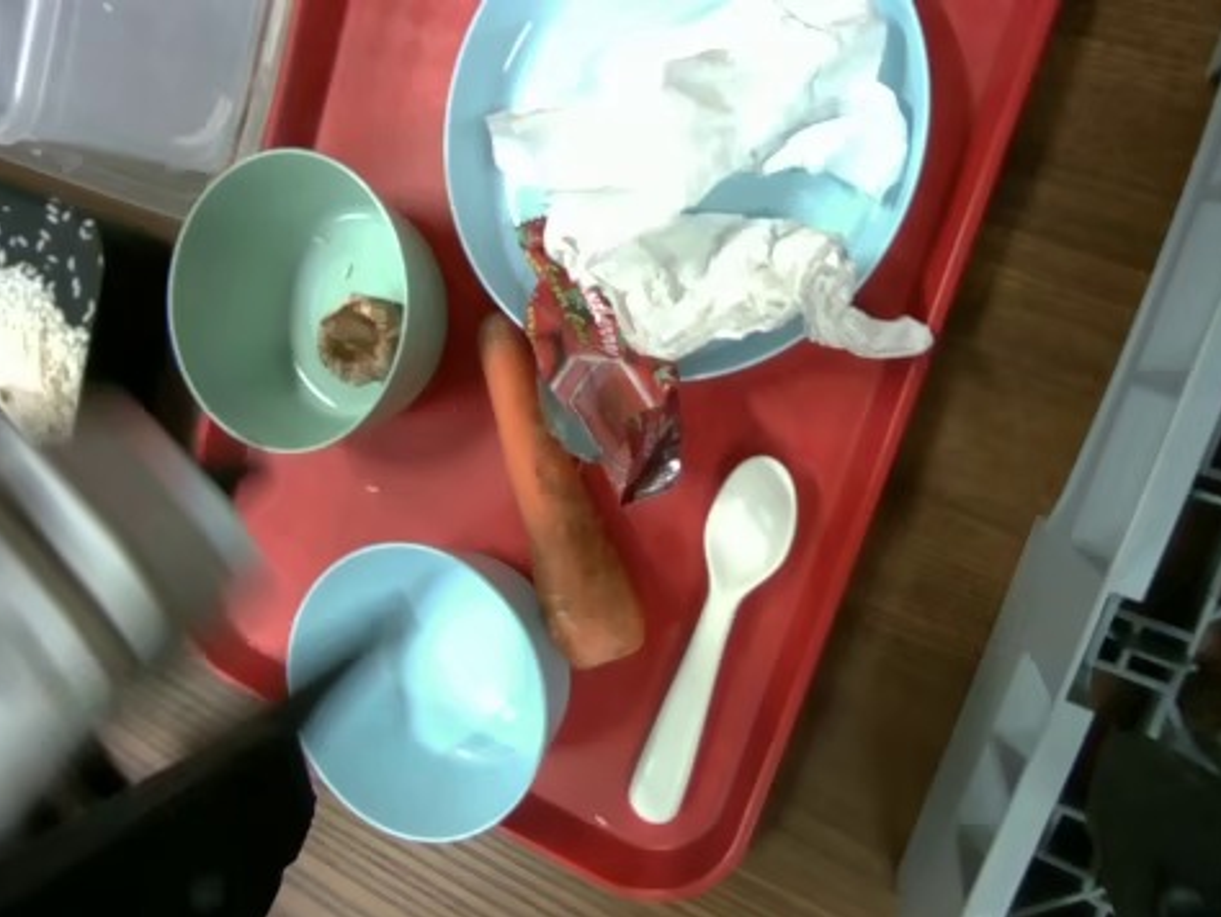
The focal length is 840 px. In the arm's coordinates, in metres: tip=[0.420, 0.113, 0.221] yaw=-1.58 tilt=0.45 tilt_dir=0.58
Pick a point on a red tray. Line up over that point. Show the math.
Red tray: at (405, 485)
Where the gripper would land: (848, 528)
Offset right in the image: about -0.197 m
Offset up in the image: about 0.007 m
Image right, in the arm's axes = (cos(yaw), sin(yaw)) = (cos(-1.58), sin(-1.58)) = (-0.009, -1.000)
Image up, in the arm's axes = (-sin(yaw), cos(yaw)) = (1.000, -0.009)
Move = offset right * image right + offset up * image up = -0.197 * (-0.009, -1.000) + 0.007 * (1.000, -0.009) = (0.009, 0.197) m
Target = tip + move = (0.420, 0.113) + (0.009, 0.197) = (0.429, 0.310) m
Length of the move = sqrt(0.009^2 + 0.197^2) = 0.197 m
Lined up already (within 0.02 m)? 0.197 >= 0.02, so no
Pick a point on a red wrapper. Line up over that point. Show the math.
Red wrapper: at (611, 385)
Where the gripper would land: (848, 528)
Offset right in the image: about -0.085 m
Offset up in the image: about 0.050 m
Image right, in the arm's axes = (cos(yaw), sin(yaw)) = (cos(-1.58), sin(-1.58)) = (-0.009, -1.000)
Image up, in the arm's axes = (-sin(yaw), cos(yaw)) = (1.000, -0.009)
Move = offset right * image right + offset up * image up = -0.085 * (-0.009, -1.000) + 0.050 * (1.000, -0.009) = (0.051, 0.085) m
Target = tip + move = (0.420, 0.113) + (0.051, 0.085) = (0.471, 0.198) m
Length of the move = sqrt(0.051^2 + 0.085^2) = 0.099 m
Lined up already (within 0.02 m)? 0.099 >= 0.02, so no
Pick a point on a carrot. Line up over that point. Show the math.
Carrot: at (588, 601)
Where the gripper would land: (848, 528)
Offset right in the image: about -0.094 m
Offset up in the image: about -0.030 m
Image right, in the arm's axes = (cos(yaw), sin(yaw)) = (cos(-1.58), sin(-1.58)) = (-0.009, -1.000)
Image up, in the arm's axes = (-sin(yaw), cos(yaw)) = (1.000, -0.009)
Move = offset right * image right + offset up * image up = -0.094 * (-0.009, -1.000) + (-0.030) * (1.000, -0.009) = (-0.029, 0.094) m
Target = tip + move = (0.420, 0.113) + (-0.029, 0.094) = (0.391, 0.207) m
Length of the move = sqrt((-0.029)^2 + 0.094^2) = 0.098 m
Lined up already (within 0.02 m)? 0.098 >= 0.02, so no
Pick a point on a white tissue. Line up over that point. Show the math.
White tissue: at (709, 282)
Where the gripper would land: (848, 528)
Offset right in the image: about -0.048 m
Offset up in the image: about 0.086 m
Image right, in the arm's axes = (cos(yaw), sin(yaw)) = (cos(-1.58), sin(-1.58)) = (-0.009, -1.000)
Image up, in the arm's axes = (-sin(yaw), cos(yaw)) = (1.000, -0.009)
Move = offset right * image right + offset up * image up = -0.048 * (-0.009, -1.000) + 0.086 * (1.000, -0.009) = (0.086, 0.047) m
Target = tip + move = (0.420, 0.113) + (0.086, 0.047) = (0.506, 0.160) m
Length of the move = sqrt(0.086^2 + 0.047^2) = 0.098 m
Lined up already (within 0.02 m)? 0.098 >= 0.02, so no
